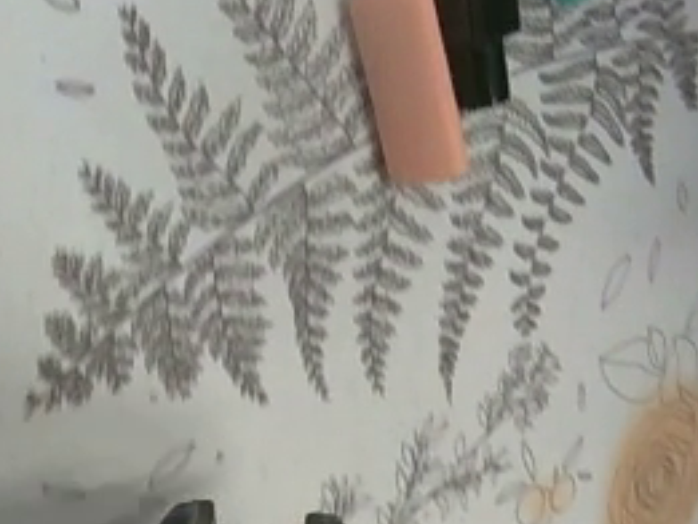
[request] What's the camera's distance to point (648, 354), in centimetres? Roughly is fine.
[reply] 24 centimetres
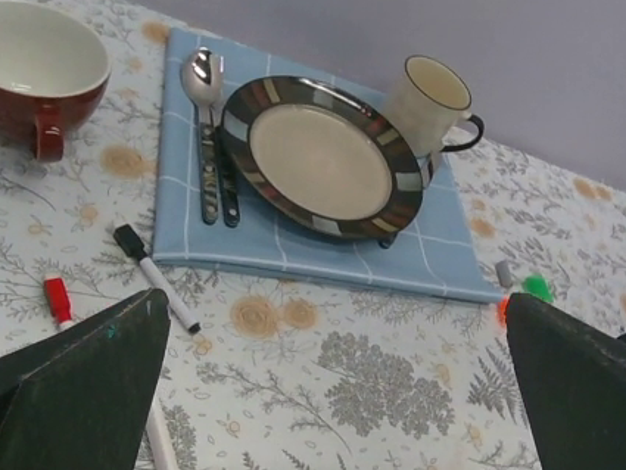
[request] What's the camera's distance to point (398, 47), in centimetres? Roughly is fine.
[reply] 70 centimetres
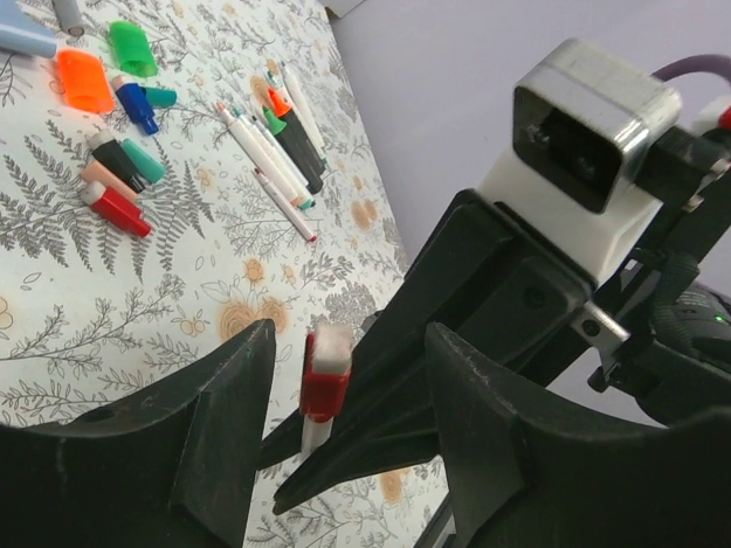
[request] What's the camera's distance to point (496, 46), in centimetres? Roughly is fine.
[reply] 65 centimetres
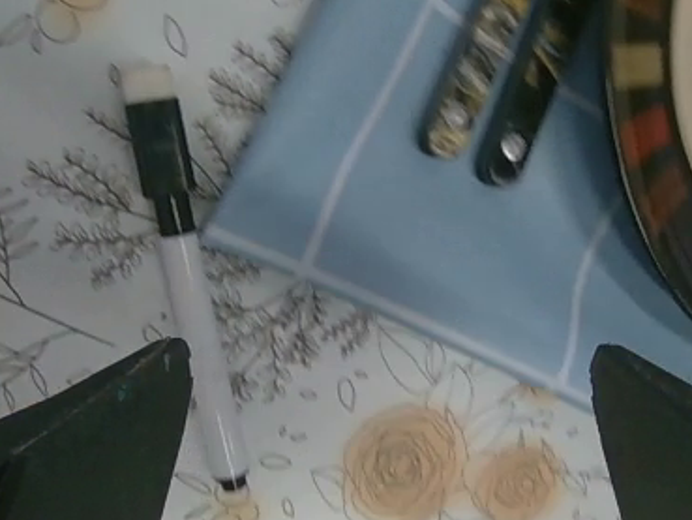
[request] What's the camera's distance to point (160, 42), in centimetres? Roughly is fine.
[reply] 19 centimetres
